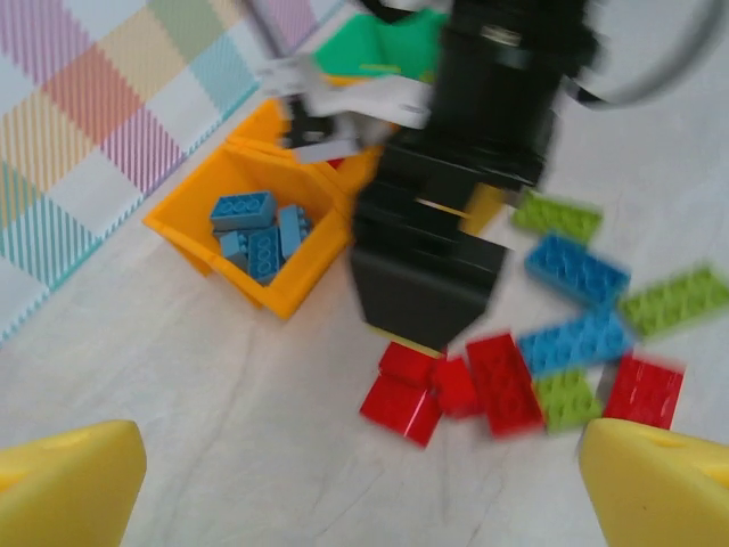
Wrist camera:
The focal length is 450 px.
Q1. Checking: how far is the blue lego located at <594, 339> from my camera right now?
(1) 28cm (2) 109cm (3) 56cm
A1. (1) 28cm

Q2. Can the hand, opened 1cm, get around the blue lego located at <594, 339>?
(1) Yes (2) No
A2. (2) No

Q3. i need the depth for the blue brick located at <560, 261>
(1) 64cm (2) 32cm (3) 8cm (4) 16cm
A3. (2) 32cm

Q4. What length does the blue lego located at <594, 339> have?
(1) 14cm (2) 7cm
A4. (2) 7cm

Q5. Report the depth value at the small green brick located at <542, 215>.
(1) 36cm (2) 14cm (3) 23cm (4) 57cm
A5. (1) 36cm

